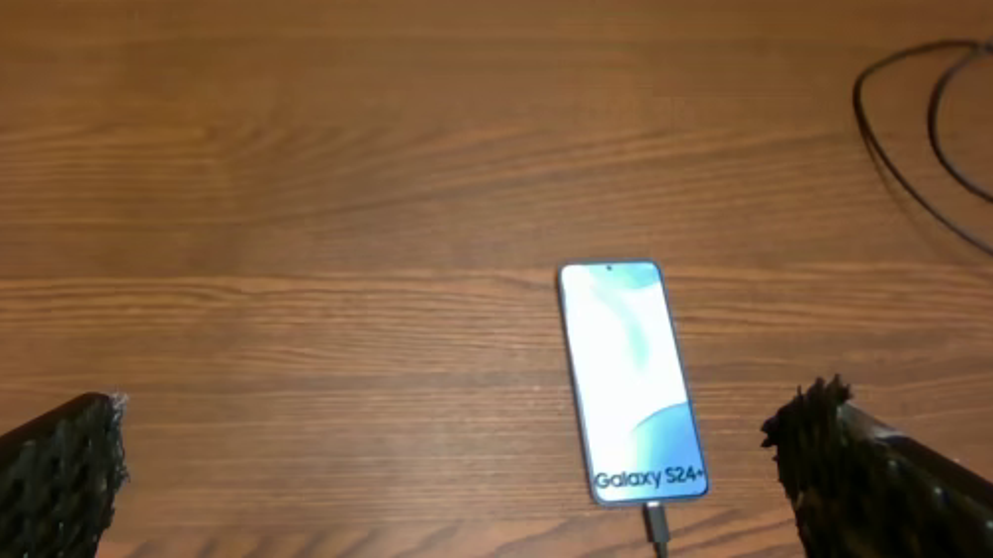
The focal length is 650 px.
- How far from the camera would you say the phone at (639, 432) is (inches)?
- Close to 16.4 in.
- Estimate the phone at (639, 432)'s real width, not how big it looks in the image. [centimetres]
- About 7.5 cm, judging by the image.
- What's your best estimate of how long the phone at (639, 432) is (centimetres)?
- Estimated 15.6 cm.
